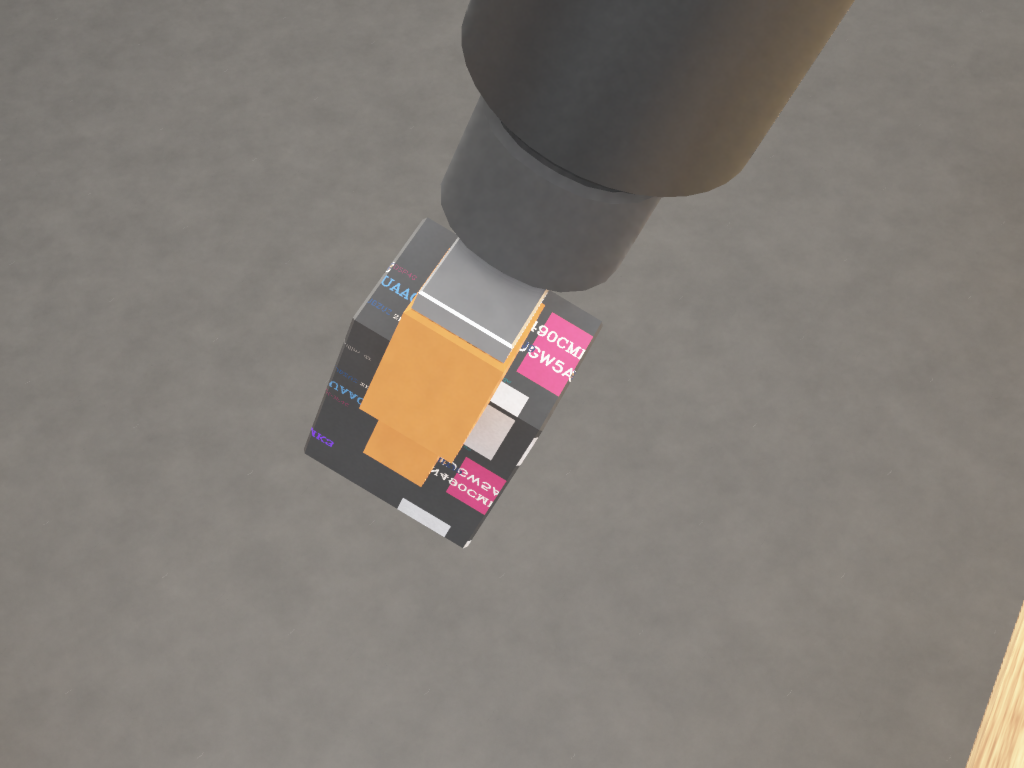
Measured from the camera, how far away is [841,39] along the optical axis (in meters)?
2.278

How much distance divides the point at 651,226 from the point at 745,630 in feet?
2.089

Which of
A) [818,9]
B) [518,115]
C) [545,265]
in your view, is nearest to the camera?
[818,9]

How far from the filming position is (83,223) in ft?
6.602

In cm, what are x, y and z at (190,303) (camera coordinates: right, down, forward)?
(-40.1, -10.0, 190.0)

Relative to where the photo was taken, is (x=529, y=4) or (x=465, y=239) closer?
(x=529, y=4)

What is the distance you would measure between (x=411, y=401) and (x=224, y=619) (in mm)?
1289

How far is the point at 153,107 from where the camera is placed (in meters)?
2.191

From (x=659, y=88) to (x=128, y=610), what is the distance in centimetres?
139.9

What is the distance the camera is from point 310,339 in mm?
1851

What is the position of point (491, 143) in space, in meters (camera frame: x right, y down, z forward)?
(-0.004, -0.047, 0.299)

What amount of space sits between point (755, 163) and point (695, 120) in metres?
1.836

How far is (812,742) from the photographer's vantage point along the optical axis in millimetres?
1454

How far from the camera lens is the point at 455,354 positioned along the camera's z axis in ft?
1.030

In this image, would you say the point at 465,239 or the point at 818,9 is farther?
the point at 465,239

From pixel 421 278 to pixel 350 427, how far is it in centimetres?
5.0

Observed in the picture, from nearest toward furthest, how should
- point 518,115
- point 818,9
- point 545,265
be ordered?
point 818,9
point 518,115
point 545,265

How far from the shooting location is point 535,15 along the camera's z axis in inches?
10.89

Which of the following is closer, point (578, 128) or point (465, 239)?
point (578, 128)

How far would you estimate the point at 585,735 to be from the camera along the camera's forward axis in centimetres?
146.4

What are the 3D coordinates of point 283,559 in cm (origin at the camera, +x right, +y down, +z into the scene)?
(-24.3, 18.6, 161.9)

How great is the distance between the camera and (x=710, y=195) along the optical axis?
2.029m

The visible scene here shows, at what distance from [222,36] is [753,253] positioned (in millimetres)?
909
